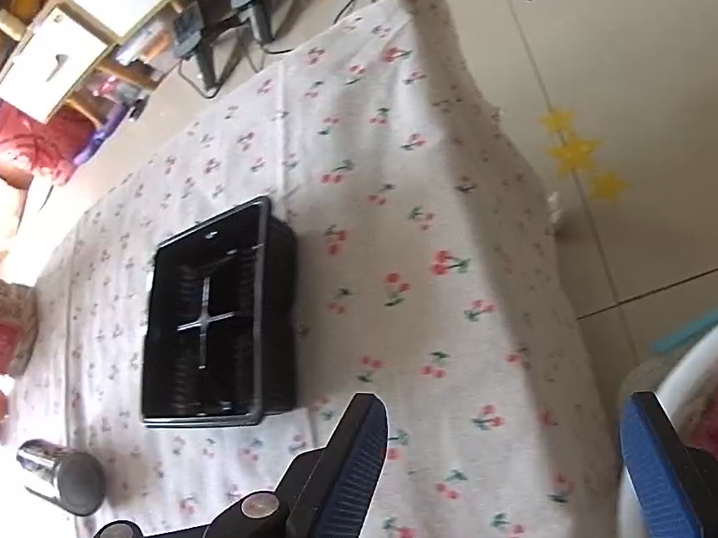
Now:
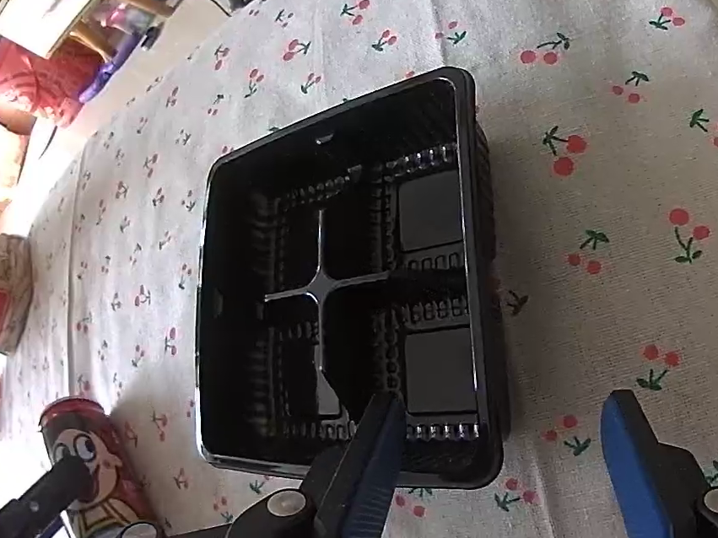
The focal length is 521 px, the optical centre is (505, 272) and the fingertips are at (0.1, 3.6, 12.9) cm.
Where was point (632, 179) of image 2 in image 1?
[369, 255]
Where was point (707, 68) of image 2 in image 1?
[427, 177]
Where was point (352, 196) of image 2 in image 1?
[229, 269]
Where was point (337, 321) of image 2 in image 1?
[213, 341]
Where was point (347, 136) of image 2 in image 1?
[224, 234]
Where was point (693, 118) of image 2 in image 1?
[412, 213]
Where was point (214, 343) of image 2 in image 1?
[152, 358]
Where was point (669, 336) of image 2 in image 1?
[376, 351]
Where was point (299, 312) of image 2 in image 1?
[199, 337]
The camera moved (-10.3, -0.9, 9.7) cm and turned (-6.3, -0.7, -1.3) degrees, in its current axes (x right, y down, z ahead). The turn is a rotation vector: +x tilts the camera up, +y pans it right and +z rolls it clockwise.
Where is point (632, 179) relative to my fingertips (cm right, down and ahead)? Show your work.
Same point in image 1: (369, 255)
Lens distortion: small
Without the rotation = (369, 255) rotated by (6.3, 0.7, 1.3) degrees = (376, 194)
Shift in x = 376 - 632 = -256 px
Pixels from centre = 376 - 505 = -129 px
Depth = (focal length * move right - pixels from centre * move ahead) / shift = (521 * (-10.3) - (-129) * 9.7) / (-256) = (-5366.3 - (-1251.3)) / (-256) = -4115 / (-256) = 16.1 cm
Right of the camera = (x - centre x) * depth / focal length = (632 - 505) * 16.1 / 521 = 3.9 cm
Down from the camera = (y - centre y) * depth / focal length = (179 - 272) * 16.1 / 521 = -2.9 cm
From the fingertips = (right, down, depth) - fingertips = (3.9, -2.9, 16.1) - (0.1, 3.6, 12.9) = (3.8, -6.5, 3.2) cm
If I closed now, would that point be between the fingertips? no
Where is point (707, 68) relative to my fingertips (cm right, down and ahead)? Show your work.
Same point in image 1: (427, 177)
Lens distortion: too large to triangulate
Depth by eye ≈ 15.7 cm
Right of the camera ≈ 6.8 cm
Down from the camera ≈ -6.9 cm
From the fingertips = (right, down, depth) - fingertips = (6.8, -6.9, 15.7) - (0.1, 3.6, 12.9) = (6.7, -10.5, 2.8) cm
If I closed now, would that point be between the fingertips? no
